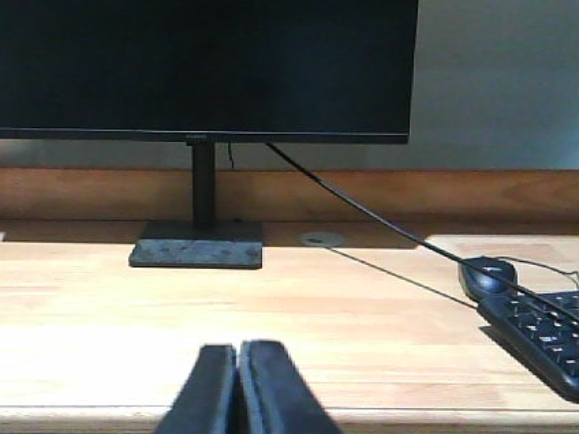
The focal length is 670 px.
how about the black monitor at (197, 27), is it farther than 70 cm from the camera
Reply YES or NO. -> YES
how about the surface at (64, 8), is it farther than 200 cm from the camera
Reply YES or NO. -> NO
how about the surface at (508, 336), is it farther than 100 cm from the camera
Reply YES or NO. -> NO
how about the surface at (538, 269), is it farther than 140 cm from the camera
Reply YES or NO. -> NO
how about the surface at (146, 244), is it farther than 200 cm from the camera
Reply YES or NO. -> NO
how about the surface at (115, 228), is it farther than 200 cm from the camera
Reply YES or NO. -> NO
